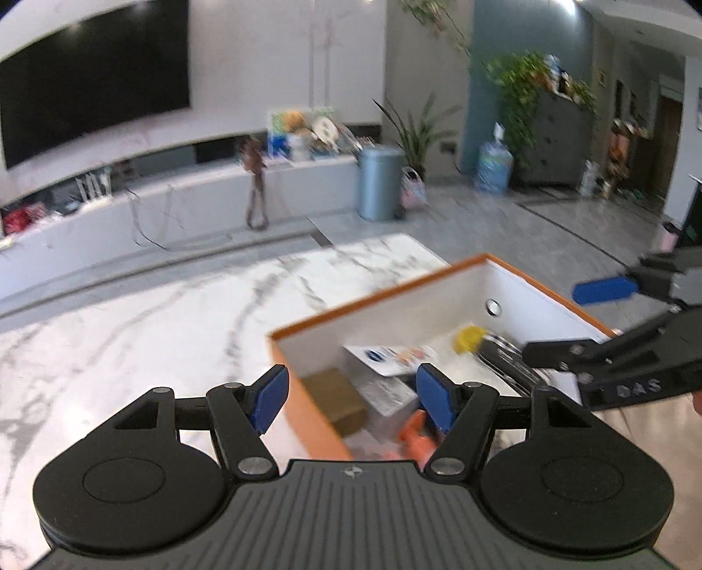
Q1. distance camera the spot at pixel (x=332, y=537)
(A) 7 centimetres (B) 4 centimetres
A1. B

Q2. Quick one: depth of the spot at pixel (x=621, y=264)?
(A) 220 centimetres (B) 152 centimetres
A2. B

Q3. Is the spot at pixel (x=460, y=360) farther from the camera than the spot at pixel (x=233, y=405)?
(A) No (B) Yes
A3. B

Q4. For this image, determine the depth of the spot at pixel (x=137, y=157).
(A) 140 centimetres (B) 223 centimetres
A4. A

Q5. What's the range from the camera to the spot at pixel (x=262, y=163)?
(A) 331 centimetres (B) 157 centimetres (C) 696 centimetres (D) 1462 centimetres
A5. B

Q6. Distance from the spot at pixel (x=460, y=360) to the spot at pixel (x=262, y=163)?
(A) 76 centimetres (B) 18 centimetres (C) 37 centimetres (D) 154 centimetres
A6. D

